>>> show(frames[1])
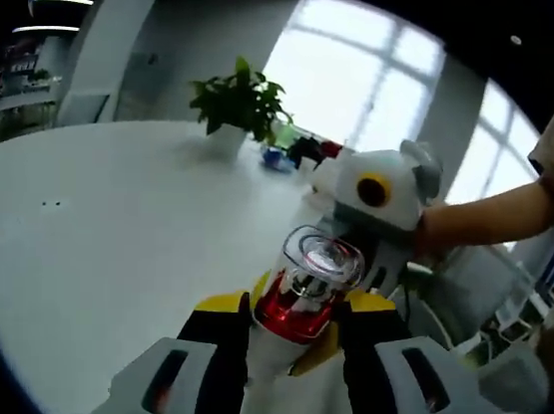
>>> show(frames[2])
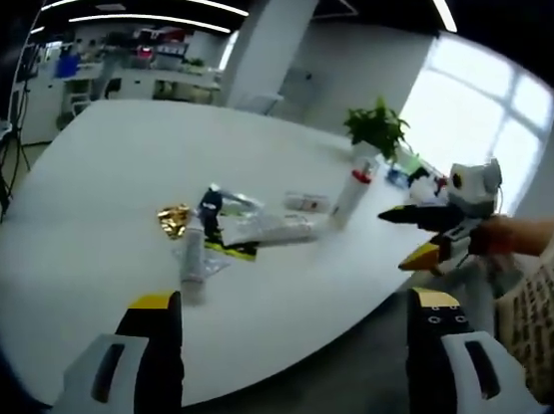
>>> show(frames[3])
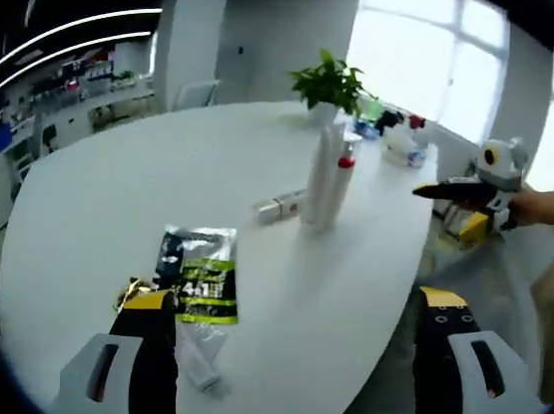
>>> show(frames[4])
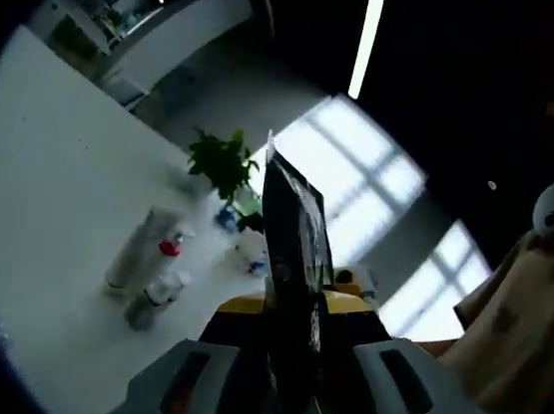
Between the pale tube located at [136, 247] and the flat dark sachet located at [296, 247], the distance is 22.6 cm.
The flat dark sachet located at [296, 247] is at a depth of 8.5 cm.
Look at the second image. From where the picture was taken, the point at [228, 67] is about 243.1 cm away.
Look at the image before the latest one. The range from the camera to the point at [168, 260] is 26.7 cm.
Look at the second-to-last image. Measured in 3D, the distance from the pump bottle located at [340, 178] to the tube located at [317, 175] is 6.3 cm.
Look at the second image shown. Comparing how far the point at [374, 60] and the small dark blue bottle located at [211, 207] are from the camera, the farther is the point at [374, 60].
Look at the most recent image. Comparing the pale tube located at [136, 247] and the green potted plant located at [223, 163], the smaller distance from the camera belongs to the pale tube.
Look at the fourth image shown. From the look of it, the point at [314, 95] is 248.3 cm from the camera.
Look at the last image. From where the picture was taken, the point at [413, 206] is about 213.5 cm away.
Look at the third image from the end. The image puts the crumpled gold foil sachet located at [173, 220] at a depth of 30.8 cm.
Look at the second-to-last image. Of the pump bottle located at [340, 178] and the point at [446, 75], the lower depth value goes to the pump bottle located at [340, 178].
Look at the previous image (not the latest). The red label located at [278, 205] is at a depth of 36.8 cm.
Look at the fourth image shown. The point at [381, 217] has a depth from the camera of 219.7 cm.
